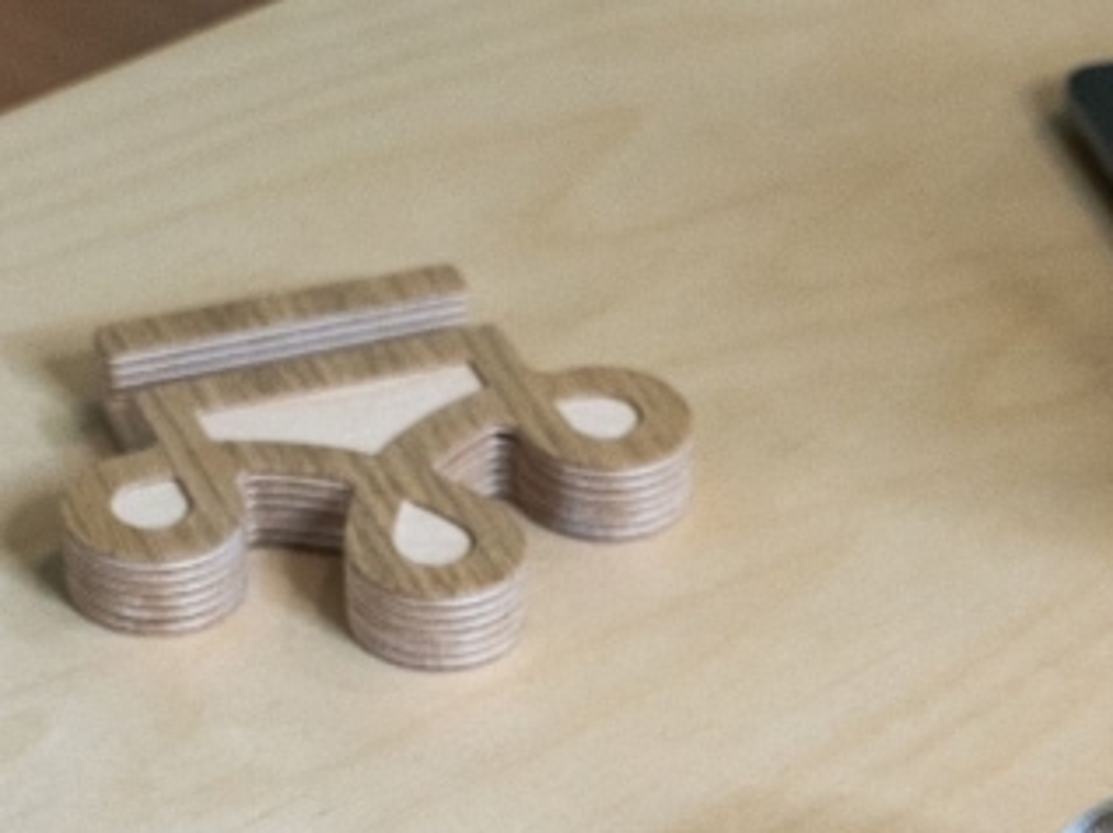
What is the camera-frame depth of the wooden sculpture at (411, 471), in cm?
137.9
